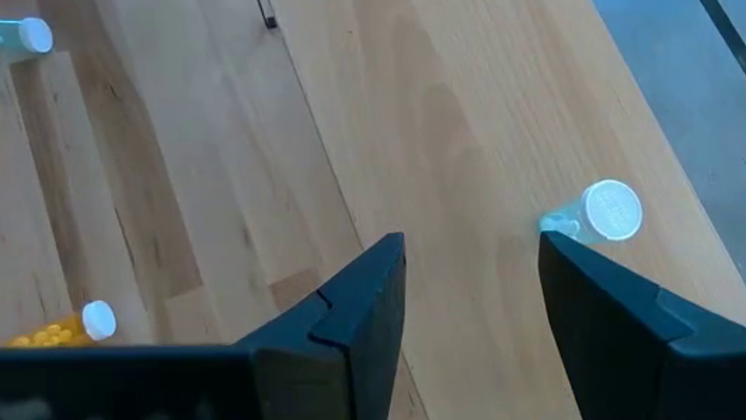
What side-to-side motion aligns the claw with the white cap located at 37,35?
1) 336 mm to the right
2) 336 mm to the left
2) 336 mm to the left
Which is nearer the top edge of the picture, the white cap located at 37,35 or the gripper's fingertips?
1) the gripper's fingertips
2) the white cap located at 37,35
2) the white cap located at 37,35
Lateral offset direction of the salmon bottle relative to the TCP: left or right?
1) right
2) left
2) left
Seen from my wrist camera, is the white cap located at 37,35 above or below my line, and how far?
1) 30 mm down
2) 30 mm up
2) 30 mm up
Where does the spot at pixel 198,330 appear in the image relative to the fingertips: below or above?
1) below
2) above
1) below
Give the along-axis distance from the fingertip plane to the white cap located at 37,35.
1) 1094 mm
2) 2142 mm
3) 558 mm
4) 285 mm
4) 285 mm
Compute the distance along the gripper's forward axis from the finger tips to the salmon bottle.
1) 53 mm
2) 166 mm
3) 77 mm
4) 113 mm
2) 166 mm
